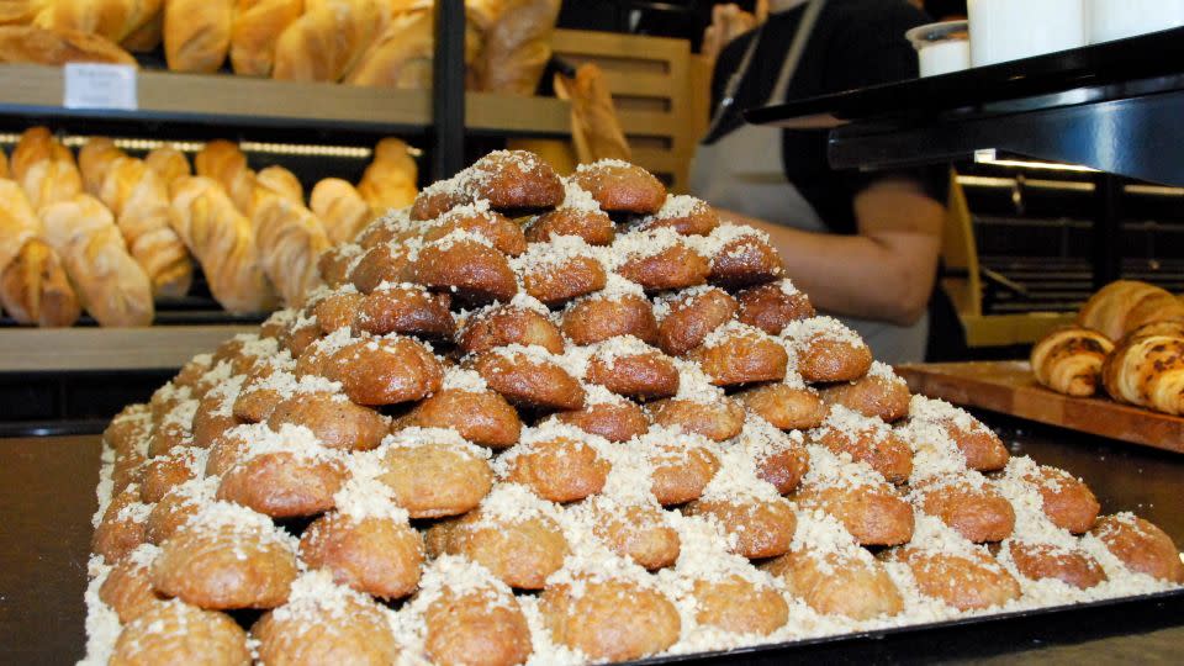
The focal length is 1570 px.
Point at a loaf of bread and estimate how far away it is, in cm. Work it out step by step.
Position in the image: (147, 225)
Opposite edges: (117, 159), (179, 296)
Apparent span = sqrt((179 - 117)**2 + (296 - 159)**2) = 150 px
True span ~ 25.9 cm
Depth = focal length * true span / apparent span = 1570 * 25.9 / 150 = 271.1 cm
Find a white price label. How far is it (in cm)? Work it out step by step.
Position in the image: (100, 86)
Opposite edges: (65, 84), (135, 89)
Apparent span = sqrt((135 - 65)**2 + (89 - 84)**2) = 70 px
True span ~ 11.0 cm
Depth = focal length * true span / apparent span = 1570 * 11.0 / 70 = 246.7 cm
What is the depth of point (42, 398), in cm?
283.6
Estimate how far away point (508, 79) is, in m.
2.799
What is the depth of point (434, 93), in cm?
267.6
